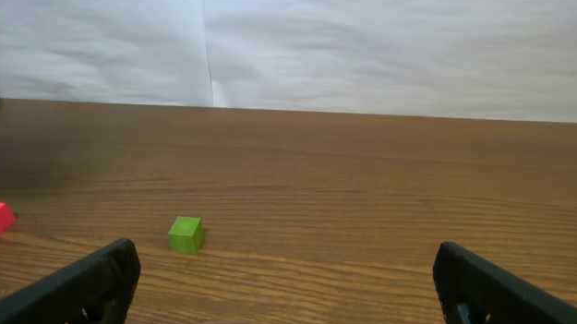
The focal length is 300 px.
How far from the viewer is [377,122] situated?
59.0cm

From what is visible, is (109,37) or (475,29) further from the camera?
(109,37)

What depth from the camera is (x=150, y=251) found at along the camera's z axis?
0.32 metres

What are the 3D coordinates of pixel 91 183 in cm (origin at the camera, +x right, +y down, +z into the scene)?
(-27.6, 3.0, 41.7)

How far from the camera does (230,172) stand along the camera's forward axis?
0.44 m

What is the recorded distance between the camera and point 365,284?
0.937ft

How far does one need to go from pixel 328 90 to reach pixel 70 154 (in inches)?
18.45

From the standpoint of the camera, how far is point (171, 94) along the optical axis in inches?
25.48

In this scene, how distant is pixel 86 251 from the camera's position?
0.32 m

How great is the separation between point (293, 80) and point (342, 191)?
28.8 centimetres

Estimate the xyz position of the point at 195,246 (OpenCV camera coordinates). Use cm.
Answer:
(-9.7, 8.9, 31.2)

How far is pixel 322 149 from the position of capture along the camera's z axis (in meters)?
0.50

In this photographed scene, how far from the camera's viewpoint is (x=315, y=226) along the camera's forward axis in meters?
0.35

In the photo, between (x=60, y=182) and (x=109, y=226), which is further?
(x=60, y=182)

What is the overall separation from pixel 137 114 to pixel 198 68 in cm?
15.8

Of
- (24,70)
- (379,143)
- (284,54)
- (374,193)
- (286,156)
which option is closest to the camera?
(374,193)

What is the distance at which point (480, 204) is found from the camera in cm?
38.5

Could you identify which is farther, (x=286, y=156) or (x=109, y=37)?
(x=109, y=37)

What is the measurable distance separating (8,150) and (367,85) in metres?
0.64

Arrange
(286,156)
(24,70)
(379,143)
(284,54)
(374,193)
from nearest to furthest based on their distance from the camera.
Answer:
(374,193)
(286,156)
(379,143)
(284,54)
(24,70)

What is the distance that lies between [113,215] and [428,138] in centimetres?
50.4

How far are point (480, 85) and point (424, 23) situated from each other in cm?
16.6

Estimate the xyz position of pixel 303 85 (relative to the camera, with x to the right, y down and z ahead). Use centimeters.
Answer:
(3.0, -15.4, 60.7)
